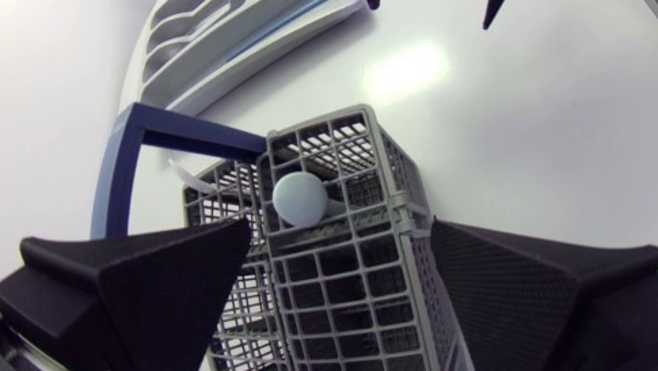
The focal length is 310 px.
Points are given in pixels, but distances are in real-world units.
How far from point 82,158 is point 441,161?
63.1 centimetres

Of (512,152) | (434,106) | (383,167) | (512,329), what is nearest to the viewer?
(512,329)

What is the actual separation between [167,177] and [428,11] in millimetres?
407

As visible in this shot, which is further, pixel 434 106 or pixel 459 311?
pixel 434 106

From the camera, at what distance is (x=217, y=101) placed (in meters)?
0.383

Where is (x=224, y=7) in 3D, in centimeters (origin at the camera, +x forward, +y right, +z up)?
(38.3, -16.0, 25.9)

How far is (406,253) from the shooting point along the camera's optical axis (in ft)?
0.422

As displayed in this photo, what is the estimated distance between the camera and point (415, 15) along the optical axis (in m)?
0.269

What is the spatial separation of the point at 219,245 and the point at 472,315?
0.240 ft

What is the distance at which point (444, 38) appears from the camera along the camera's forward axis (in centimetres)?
25.2

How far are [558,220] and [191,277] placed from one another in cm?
24.2

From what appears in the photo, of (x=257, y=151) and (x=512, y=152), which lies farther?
(x=512, y=152)

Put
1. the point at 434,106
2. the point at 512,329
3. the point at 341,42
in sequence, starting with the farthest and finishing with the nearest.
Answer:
the point at 341,42
the point at 434,106
the point at 512,329

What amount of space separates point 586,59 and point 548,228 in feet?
0.513

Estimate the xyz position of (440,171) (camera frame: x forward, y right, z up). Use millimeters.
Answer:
(241, 91, 10)

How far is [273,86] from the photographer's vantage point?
13.36 inches

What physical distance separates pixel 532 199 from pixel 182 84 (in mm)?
467

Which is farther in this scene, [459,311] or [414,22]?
[414,22]

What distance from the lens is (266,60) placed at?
1.081 ft

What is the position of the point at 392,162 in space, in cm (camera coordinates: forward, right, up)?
(15.2, 3.2, 1.1)

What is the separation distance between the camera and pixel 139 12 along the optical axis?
67.0cm

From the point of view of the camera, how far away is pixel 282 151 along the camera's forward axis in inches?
6.59

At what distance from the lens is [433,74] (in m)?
0.254
